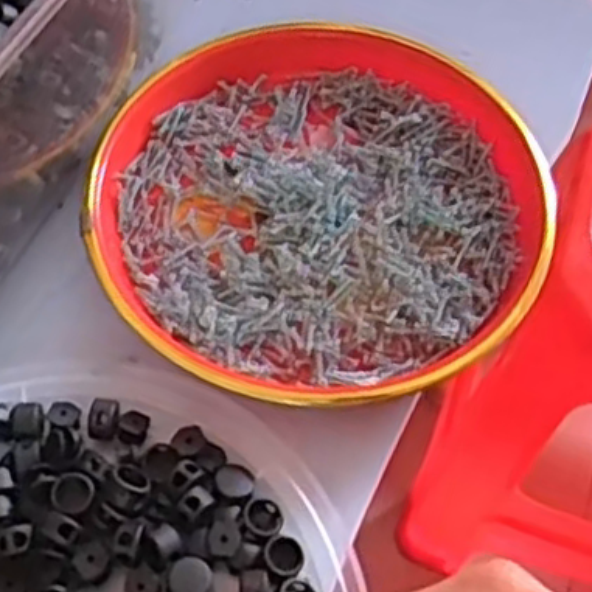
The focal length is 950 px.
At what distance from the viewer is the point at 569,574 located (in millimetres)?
998

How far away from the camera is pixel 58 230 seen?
1.585 feet

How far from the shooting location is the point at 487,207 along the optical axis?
1.559 ft

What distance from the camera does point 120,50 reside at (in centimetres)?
49.7

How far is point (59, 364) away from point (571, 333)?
450 mm

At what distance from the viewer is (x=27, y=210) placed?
43.9 centimetres

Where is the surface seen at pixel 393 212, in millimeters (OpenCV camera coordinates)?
(48, -43, 474)

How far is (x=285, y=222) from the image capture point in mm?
467

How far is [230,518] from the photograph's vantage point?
39.3 centimetres

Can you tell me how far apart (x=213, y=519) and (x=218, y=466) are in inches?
0.89

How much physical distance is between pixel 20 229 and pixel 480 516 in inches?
26.36

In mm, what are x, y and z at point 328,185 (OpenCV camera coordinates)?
(16, -56, 478)

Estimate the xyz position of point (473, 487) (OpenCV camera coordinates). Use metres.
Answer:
(0.176, 0.188, 0.980)

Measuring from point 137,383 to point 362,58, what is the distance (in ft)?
0.729

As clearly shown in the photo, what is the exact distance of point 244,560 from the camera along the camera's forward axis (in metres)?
0.385

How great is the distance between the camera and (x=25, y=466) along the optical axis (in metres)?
0.394

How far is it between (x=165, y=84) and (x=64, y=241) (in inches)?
3.89

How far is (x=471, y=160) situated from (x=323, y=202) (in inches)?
3.31
